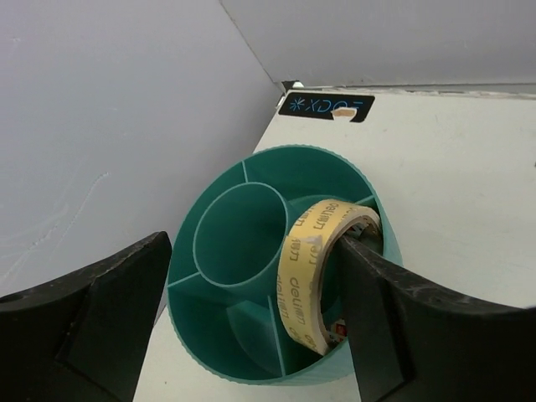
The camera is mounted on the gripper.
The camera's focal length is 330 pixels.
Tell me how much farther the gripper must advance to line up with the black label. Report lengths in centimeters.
23.8 cm
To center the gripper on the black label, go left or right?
Right
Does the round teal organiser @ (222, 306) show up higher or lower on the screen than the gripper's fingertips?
Lower
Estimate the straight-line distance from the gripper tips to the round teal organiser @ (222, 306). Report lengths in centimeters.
13.3 cm
